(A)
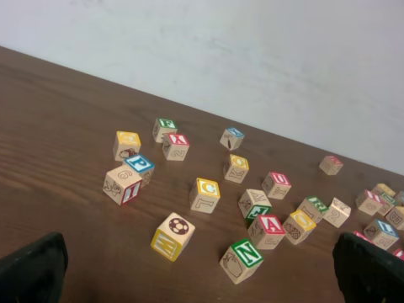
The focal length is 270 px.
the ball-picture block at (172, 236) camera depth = 27 cm.
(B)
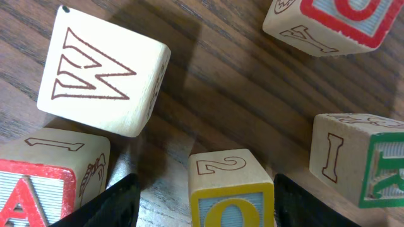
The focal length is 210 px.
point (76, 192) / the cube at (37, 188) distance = 1 cm.
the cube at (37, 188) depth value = 6 cm.
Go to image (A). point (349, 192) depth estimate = 55 cm.
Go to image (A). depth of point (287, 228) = 37 cm.
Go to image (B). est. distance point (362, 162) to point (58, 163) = 10 cm.
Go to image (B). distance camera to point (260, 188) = 7 cm.
